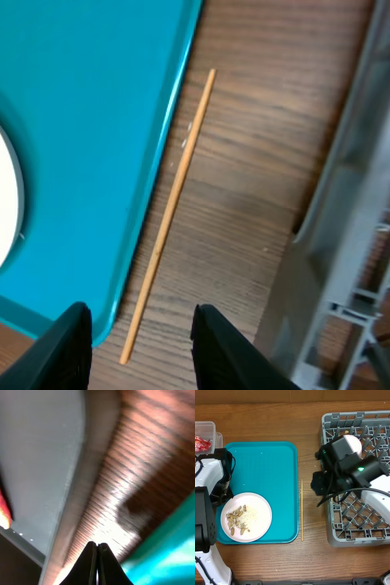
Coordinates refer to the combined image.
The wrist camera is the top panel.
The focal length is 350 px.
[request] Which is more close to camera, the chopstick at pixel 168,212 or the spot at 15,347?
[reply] the chopstick at pixel 168,212
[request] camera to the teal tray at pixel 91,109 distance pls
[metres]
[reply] 0.264 metres
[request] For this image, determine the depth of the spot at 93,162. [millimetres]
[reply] 269 millimetres
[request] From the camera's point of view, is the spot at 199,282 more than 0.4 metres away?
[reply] no
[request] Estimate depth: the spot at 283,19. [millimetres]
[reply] 235 millimetres
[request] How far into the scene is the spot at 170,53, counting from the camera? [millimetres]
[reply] 247 millimetres
